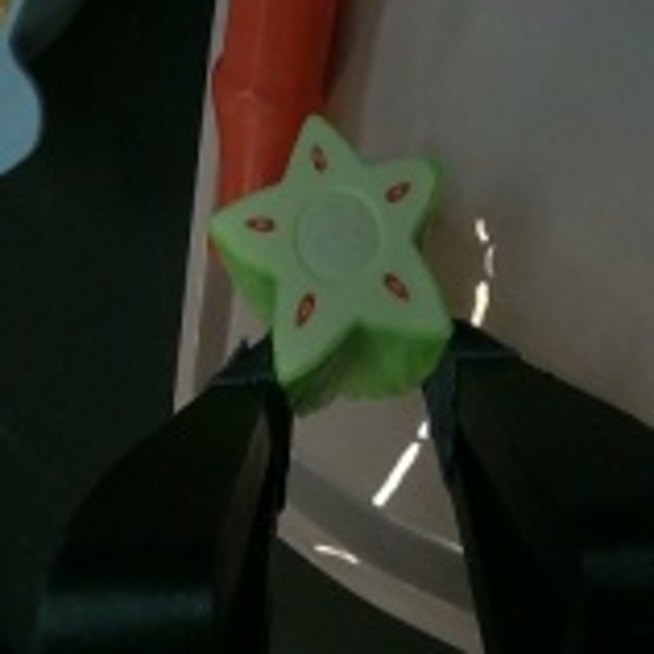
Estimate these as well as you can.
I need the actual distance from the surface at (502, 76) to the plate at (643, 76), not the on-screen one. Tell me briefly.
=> Looks like 32 millimetres.
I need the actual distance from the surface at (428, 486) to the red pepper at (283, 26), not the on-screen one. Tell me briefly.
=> Looks like 108 millimetres.
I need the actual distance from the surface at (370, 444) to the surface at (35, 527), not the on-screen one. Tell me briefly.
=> Looks like 160 millimetres.
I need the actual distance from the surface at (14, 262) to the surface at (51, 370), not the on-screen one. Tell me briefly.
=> Looks like 33 millimetres.
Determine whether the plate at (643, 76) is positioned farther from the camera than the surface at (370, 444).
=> nope
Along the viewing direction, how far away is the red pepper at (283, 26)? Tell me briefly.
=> 152 millimetres from the camera.
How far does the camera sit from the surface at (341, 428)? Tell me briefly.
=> Close to 204 millimetres.
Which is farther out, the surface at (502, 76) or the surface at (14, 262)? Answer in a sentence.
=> It would be the surface at (14, 262).
